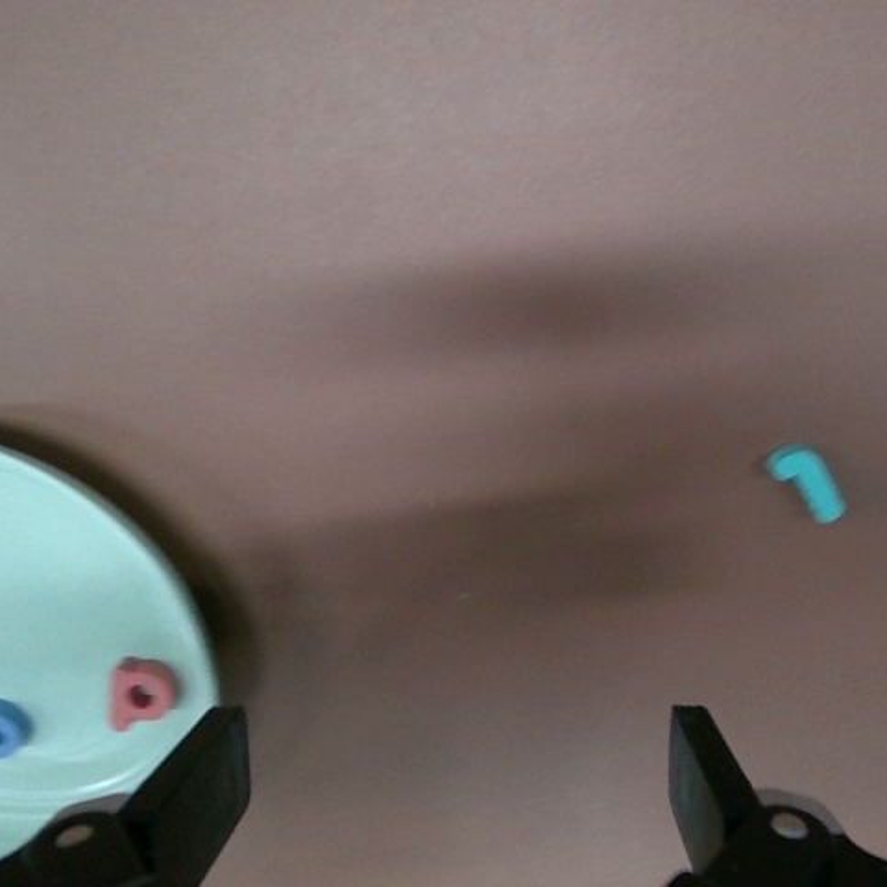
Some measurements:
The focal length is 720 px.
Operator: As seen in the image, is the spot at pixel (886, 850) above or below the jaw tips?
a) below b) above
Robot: a
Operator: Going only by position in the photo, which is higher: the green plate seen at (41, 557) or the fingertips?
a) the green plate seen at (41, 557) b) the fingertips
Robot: a
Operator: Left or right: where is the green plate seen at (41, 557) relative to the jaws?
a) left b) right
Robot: a
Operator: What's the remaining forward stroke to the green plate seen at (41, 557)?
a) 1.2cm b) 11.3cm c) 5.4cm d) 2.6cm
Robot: b
